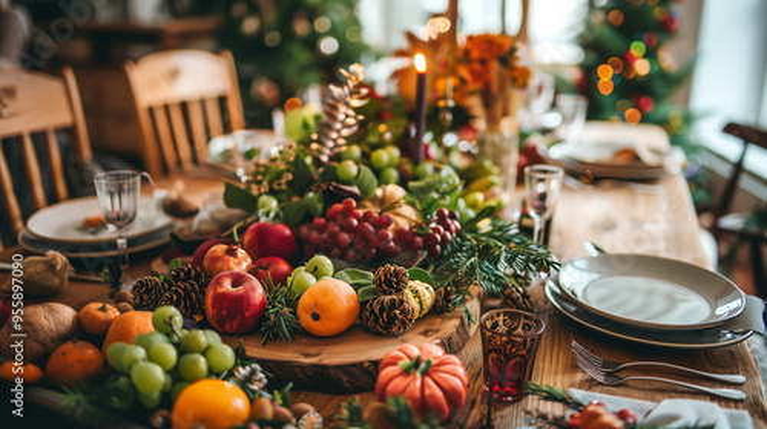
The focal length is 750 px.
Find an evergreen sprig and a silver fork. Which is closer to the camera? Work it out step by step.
Evergreen sprig: pixel (490, 256), depth ≈ 98.1 cm
Silver fork: pixel (620, 365), depth ≈ 86.6 cm
Comparison: 86.6 < 98.1
Answer: silver fork
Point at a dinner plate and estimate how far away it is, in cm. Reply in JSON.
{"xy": [641, 334], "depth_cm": 91.0}
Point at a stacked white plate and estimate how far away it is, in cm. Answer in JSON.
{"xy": [649, 301], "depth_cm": 100.0}
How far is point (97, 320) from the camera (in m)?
0.835
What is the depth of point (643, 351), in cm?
91.5
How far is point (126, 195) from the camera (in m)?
1.052
